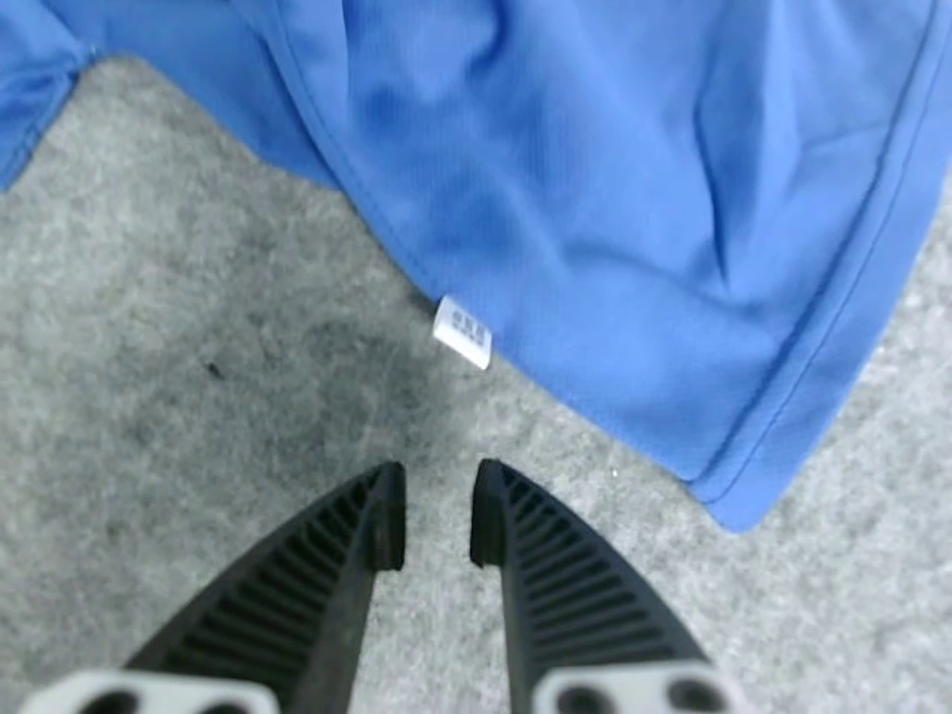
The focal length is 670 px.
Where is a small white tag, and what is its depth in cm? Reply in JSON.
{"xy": [463, 332], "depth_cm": 16.5}
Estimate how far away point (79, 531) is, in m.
0.148
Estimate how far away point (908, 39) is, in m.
0.200
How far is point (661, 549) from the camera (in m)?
0.163
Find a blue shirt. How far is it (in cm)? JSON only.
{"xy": [594, 192], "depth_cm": 17.9}
